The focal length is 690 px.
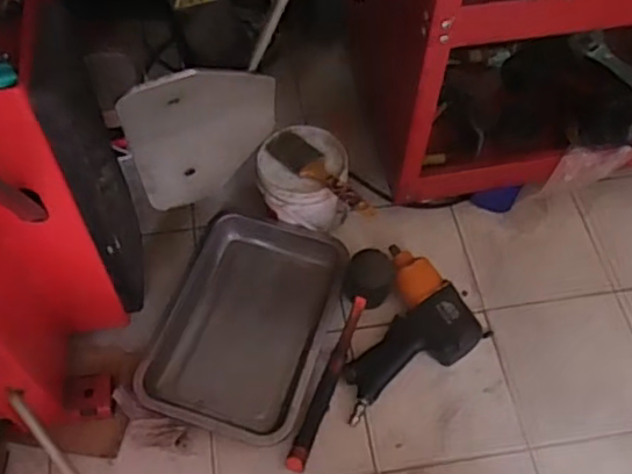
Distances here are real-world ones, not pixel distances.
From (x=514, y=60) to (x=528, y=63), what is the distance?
0.024m

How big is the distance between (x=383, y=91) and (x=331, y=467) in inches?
21.11

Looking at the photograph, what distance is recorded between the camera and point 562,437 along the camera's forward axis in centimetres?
90.7

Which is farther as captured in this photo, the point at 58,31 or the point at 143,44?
the point at 143,44

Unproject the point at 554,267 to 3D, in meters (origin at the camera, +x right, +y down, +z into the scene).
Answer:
(0.365, 0.047, 1.047)

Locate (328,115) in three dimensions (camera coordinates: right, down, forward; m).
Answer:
(0.021, -0.211, 1.193)

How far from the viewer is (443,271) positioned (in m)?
1.033

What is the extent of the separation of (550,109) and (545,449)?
0.540 m

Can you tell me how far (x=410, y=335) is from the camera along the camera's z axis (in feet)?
3.067

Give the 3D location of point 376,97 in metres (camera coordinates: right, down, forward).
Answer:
(0.093, -0.214, 1.051)

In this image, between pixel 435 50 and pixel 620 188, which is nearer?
pixel 435 50

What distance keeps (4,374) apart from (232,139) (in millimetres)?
357

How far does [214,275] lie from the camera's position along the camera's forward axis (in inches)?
40.50

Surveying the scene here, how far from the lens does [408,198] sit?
102.7 cm

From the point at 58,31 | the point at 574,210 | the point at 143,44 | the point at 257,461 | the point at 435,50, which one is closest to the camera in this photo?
the point at 58,31

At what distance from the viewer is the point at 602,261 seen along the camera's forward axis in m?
1.059

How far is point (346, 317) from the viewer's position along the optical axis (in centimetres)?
95.4

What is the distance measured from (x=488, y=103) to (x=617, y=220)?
28.1 centimetres

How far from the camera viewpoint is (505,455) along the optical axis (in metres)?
0.893

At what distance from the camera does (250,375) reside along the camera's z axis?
3.103ft

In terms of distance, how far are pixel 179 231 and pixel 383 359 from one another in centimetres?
38.3

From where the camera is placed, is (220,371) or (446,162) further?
(446,162)

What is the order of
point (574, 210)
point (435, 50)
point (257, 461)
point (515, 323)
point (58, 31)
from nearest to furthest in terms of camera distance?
point (58, 31) → point (435, 50) → point (257, 461) → point (515, 323) → point (574, 210)
